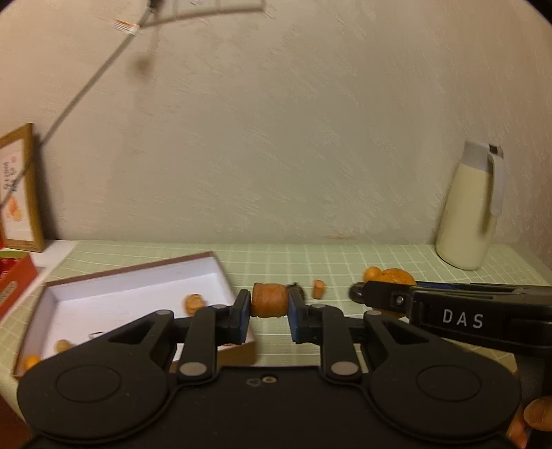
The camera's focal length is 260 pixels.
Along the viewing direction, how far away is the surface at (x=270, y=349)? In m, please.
Roughly 0.297 metres

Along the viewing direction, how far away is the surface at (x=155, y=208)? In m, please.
Roughly 0.521 metres

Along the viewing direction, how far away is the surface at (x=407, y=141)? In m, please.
Roughly 0.454 metres

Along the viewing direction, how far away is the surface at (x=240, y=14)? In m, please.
Roughly 0.347 metres

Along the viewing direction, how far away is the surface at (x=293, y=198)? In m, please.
Roughly 0.514 metres

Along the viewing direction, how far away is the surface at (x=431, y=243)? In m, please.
Roughly 0.554 metres

